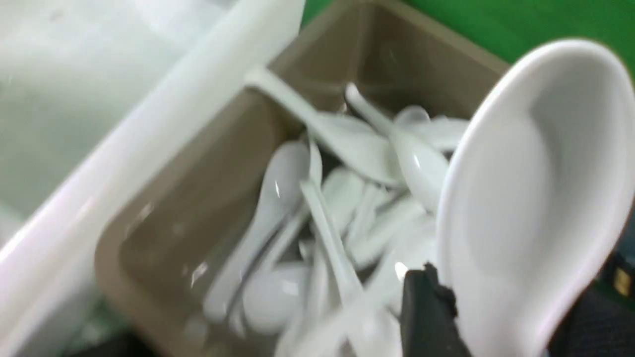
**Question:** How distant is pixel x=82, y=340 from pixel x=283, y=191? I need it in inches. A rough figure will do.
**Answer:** ~7 in.

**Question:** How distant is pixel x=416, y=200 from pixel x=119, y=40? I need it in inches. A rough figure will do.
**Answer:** ~13 in.

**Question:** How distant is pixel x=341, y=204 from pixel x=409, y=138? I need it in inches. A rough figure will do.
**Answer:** ~3 in.

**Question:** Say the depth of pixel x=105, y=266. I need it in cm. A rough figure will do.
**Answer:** ~26 cm.

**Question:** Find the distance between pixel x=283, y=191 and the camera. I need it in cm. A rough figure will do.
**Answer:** ~37 cm.

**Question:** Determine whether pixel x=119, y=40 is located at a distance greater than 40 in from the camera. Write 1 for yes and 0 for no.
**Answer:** 0

